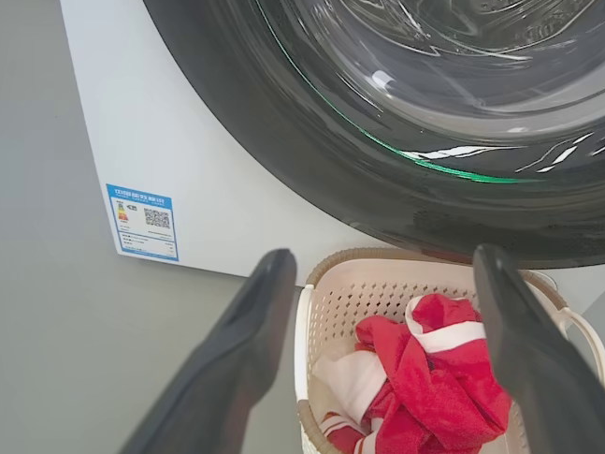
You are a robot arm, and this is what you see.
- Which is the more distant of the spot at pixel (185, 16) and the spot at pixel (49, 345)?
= spot at pixel (49, 345)
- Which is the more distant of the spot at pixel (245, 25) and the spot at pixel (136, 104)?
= spot at pixel (136, 104)
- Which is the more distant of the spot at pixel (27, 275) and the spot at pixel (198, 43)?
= spot at pixel (27, 275)
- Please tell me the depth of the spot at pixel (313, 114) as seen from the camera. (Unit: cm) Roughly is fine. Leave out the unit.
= 35
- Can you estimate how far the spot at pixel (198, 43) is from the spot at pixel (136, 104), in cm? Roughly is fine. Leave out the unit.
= 12
